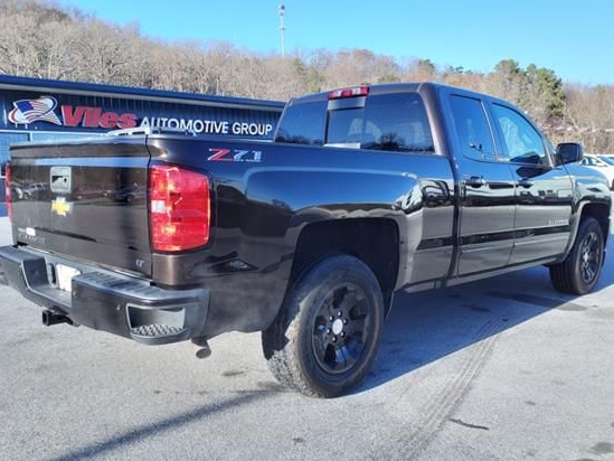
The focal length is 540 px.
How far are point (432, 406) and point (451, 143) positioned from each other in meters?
1.94

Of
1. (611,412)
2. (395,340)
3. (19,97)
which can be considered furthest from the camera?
(19,97)

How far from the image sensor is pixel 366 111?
4.54m

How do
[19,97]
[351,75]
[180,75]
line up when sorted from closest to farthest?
[19,97] → [180,75] → [351,75]

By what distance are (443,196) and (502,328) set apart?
1.70 m

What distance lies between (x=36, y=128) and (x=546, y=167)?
2056 cm

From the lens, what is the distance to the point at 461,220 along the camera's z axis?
13.6ft

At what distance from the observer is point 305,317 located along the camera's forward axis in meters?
3.19

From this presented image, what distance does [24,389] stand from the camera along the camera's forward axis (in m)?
3.52

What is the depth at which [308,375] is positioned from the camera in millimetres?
3259

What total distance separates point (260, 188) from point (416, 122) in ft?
6.19

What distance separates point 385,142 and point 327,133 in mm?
638

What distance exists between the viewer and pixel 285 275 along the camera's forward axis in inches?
121

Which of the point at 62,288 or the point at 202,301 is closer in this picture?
the point at 202,301

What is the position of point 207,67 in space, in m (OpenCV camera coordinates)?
(-9.11, -14.87, 50.05)

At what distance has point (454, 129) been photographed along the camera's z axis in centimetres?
421

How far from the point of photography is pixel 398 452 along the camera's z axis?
9.27 feet

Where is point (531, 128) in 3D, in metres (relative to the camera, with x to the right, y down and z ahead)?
(2.19, -1.00, 5.35)

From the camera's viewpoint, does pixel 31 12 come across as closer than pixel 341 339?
No

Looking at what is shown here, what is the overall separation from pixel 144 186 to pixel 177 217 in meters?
0.24

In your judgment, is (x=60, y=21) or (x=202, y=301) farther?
(x=60, y=21)

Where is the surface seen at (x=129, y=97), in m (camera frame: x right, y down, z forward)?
(-7.39, -5.50, 22.67)

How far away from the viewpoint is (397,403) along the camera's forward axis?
3.40 m
